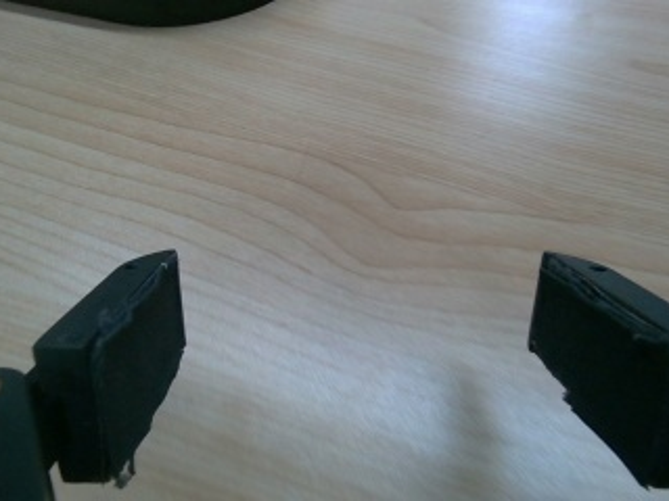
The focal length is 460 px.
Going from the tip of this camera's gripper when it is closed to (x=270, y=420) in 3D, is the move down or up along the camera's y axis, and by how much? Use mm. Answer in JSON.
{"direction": "down", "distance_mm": 40}

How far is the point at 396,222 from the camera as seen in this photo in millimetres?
156

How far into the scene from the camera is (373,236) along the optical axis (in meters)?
0.153

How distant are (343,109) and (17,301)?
0.136m

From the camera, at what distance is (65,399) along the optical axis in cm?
6.2

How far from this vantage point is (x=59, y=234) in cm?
15.5

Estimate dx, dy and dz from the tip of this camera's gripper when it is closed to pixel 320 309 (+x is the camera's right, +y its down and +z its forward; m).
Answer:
(-0.009, 0.012, 0.027)

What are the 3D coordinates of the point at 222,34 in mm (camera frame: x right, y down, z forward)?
(-53, -103, 213)

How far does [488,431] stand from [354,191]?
3.45 inches

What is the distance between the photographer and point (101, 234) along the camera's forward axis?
0.507 ft

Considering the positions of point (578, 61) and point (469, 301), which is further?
point (578, 61)

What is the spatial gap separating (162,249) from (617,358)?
0.428 feet

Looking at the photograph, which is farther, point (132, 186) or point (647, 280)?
point (132, 186)

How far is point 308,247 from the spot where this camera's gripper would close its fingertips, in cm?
4.1

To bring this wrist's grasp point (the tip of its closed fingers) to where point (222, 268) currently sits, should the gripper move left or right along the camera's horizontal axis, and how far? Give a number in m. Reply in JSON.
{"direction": "left", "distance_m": 0.041}

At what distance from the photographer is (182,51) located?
0.678 feet

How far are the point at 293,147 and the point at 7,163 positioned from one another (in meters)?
0.113

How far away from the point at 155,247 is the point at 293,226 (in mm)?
47

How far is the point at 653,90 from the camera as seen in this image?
188 millimetres

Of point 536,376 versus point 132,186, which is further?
point 132,186

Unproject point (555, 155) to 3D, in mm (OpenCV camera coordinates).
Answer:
(81, -35, 171)

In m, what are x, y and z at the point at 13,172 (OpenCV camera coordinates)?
(-0.124, -0.030, 0.170)

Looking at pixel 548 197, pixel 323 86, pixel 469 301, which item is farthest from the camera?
pixel 323 86

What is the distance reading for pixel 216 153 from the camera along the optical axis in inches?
6.82

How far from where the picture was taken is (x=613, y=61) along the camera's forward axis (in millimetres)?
198

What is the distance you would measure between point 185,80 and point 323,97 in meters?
0.062

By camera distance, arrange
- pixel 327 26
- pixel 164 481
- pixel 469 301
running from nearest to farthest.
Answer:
pixel 164 481 → pixel 469 301 → pixel 327 26
